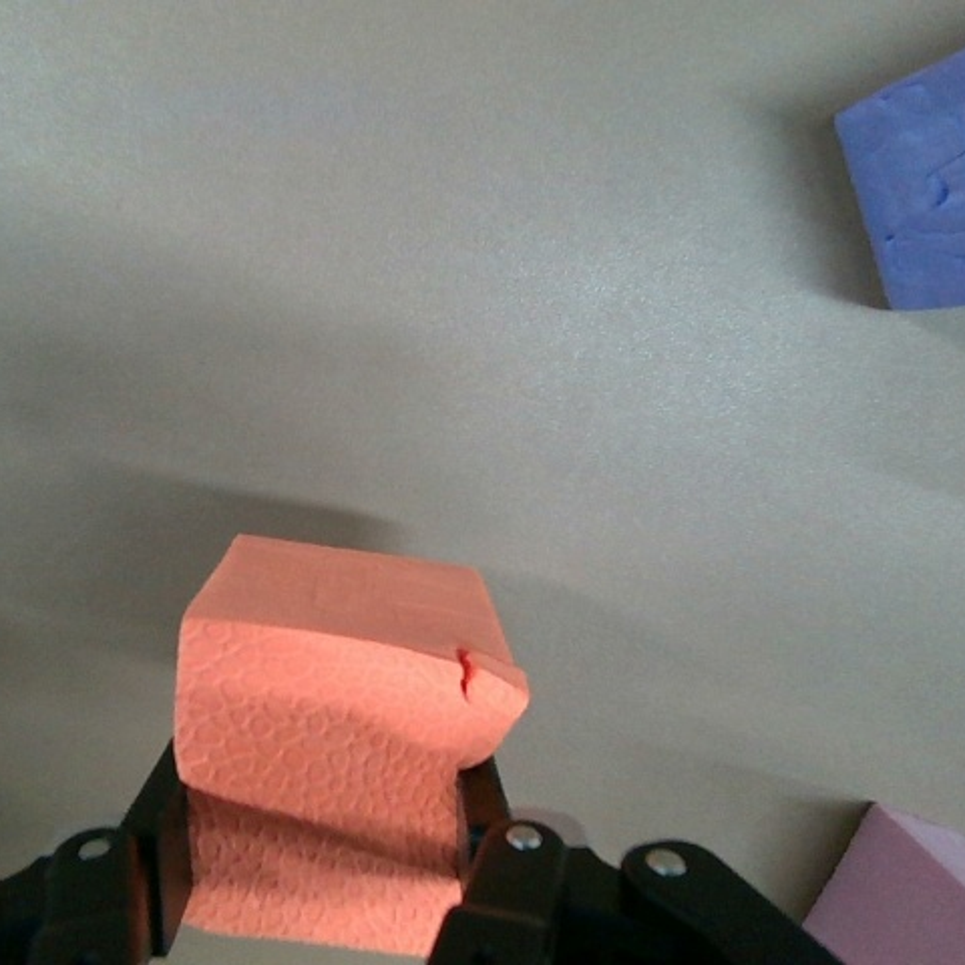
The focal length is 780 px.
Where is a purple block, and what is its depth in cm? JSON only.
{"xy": [939, 191], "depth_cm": 18.8}
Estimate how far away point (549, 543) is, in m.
0.242
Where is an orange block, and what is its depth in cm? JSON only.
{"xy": [328, 724], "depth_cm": 13.0}
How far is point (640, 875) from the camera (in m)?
0.104
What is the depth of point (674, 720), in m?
0.253
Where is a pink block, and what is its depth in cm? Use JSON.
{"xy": [929, 885], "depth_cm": 22.7}
